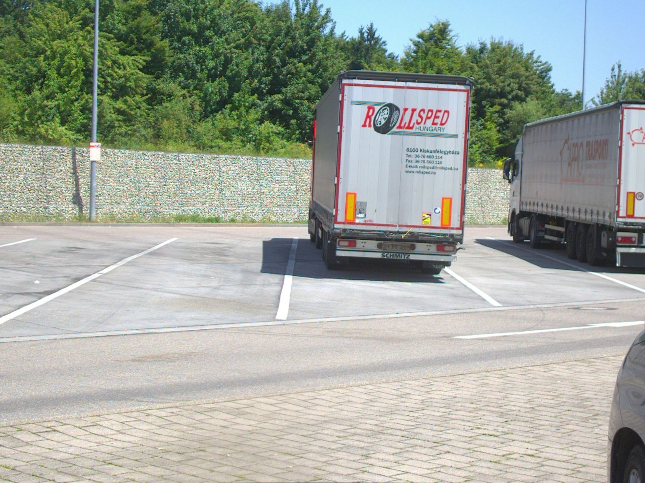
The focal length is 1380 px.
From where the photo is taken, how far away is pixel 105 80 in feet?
172

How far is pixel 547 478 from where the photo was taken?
743 cm

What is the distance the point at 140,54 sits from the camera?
5415cm

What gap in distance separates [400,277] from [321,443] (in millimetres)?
19479

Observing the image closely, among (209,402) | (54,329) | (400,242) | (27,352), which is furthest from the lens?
(400,242)

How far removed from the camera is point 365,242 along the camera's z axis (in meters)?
26.9

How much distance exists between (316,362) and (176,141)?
40194mm

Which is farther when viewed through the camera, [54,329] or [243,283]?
[243,283]

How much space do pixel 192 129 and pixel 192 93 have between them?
1.49 m

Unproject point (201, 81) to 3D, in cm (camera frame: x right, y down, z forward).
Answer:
(-492, -646, 5615)

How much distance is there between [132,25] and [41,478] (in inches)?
1929

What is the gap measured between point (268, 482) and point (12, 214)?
40.2m

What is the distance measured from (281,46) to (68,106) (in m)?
12.5

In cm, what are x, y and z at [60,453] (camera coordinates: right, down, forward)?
(-146, 118, 770)

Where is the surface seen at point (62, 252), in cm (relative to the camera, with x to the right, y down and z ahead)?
(-584, 25, 3095)

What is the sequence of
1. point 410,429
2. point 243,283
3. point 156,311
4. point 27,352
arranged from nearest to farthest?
point 410,429
point 27,352
point 156,311
point 243,283

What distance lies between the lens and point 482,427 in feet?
29.7

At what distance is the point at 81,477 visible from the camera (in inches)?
278

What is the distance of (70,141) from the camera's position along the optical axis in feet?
165

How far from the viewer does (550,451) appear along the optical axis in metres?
8.28

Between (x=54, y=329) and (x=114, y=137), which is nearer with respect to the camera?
(x=54, y=329)

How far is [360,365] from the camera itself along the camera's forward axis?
1326 centimetres
